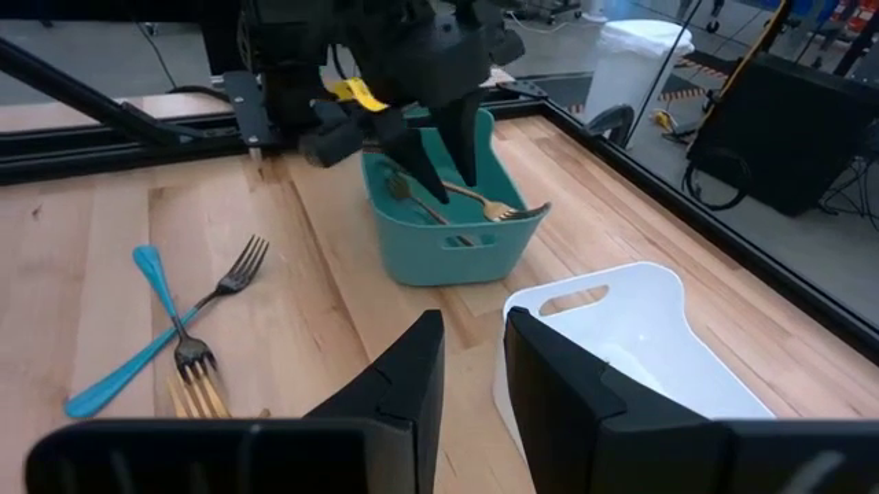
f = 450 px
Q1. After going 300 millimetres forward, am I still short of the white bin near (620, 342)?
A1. No.

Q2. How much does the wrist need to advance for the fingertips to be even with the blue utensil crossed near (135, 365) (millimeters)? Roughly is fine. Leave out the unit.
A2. 156

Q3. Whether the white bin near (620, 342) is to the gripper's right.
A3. Yes.

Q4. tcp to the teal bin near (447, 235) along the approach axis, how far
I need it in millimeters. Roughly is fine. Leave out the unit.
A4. 220

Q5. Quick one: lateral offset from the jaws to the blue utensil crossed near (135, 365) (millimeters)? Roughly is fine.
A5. left: 213

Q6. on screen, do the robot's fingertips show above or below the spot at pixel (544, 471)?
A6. Above.

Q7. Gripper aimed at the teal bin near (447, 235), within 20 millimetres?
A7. No.

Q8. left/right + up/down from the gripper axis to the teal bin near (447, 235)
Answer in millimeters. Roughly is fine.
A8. left: 2, then down: 53

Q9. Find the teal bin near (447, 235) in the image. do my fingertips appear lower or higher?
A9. Lower.

